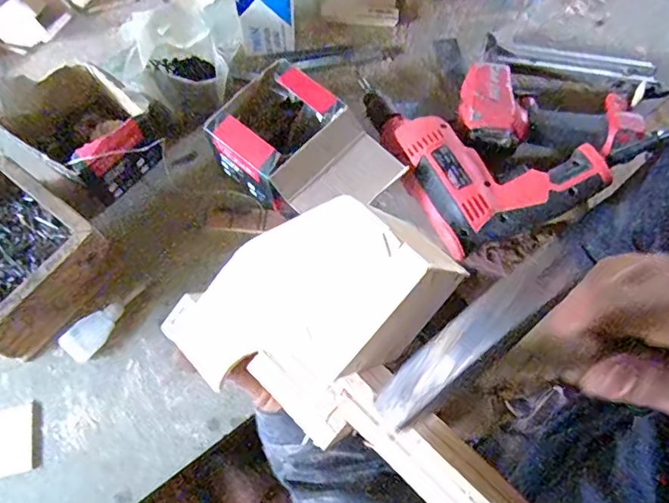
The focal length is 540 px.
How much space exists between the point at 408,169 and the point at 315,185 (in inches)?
3.73

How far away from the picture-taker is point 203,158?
0.591 metres

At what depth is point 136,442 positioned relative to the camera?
50.5 centimetres

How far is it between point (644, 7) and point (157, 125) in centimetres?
63.0

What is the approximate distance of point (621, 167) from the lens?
52.2cm

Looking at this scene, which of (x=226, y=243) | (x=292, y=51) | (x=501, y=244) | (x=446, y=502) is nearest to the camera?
(x=446, y=502)

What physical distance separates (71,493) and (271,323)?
38.4 centimetres

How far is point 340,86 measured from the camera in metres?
0.626

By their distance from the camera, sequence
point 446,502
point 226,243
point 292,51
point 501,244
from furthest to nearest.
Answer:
point 292,51 → point 226,243 → point 501,244 → point 446,502

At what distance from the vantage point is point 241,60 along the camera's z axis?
663mm

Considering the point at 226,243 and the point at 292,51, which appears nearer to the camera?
the point at 226,243

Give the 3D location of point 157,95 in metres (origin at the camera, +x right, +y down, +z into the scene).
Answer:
(-0.187, -0.164, 0.564)

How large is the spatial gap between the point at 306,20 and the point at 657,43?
447 millimetres

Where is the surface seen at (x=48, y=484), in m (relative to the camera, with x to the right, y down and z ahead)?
(-0.261, 0.212, 0.489)

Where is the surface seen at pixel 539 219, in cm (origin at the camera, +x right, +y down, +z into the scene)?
(19.8, -3.1, 51.5)

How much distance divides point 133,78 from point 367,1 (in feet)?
1.030

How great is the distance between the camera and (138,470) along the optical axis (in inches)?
19.54

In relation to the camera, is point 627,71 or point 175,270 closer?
point 175,270

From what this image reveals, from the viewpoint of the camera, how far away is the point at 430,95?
0.653 metres

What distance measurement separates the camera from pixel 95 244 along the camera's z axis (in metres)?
0.522

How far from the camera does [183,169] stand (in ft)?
1.936

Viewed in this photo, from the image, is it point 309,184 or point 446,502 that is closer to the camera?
point 446,502

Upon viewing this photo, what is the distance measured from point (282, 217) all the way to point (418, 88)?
0.238 metres
